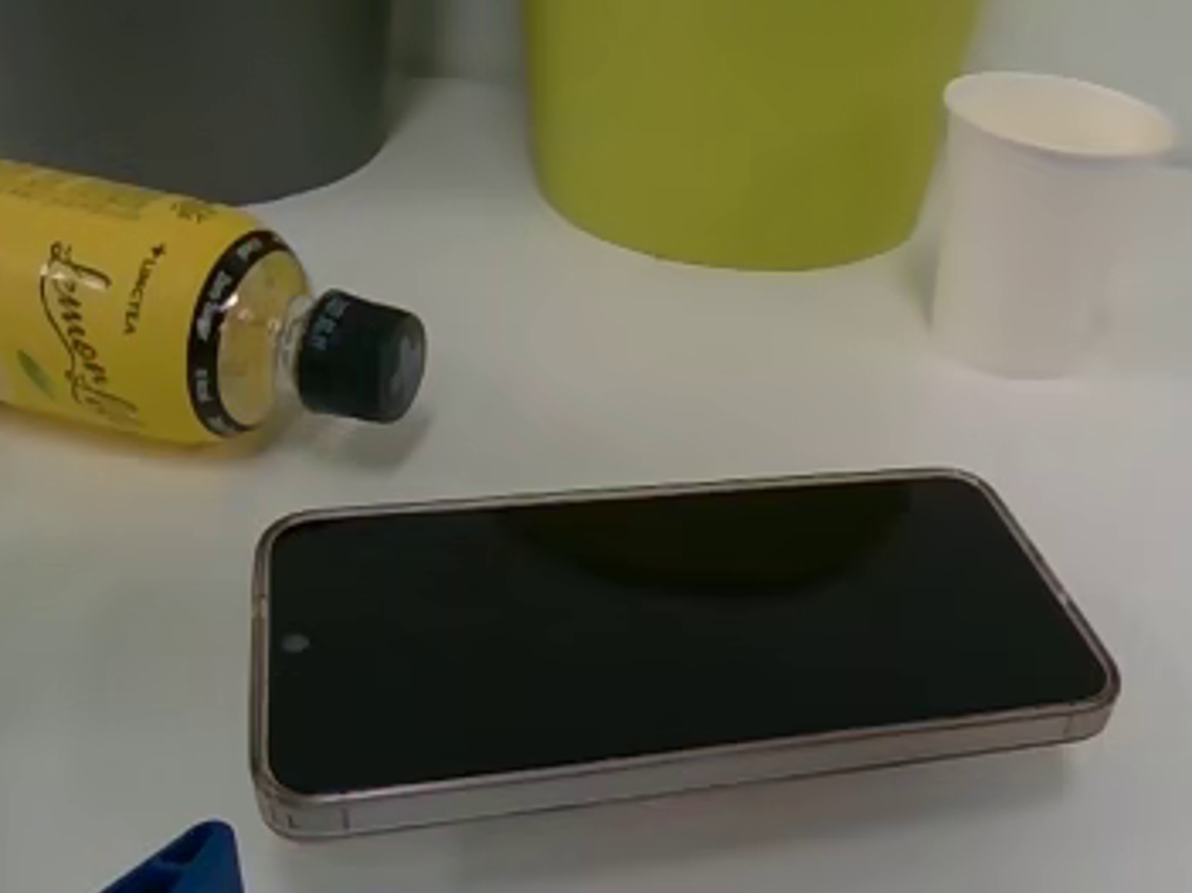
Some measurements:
What's the actual width across the small white paper cup at (1047, 222)?

Approximately 2.4 in

The length of the black phone at (680, 636) is what?

Approximately 6.4 in

Along the viewing direction, how far away is the yellow-labelled plastic bottle at (110, 300)?

Approximately 12.6 in

Longest side of the small white paper cup at (1047, 222) — how long?

Approximately 3.9 in

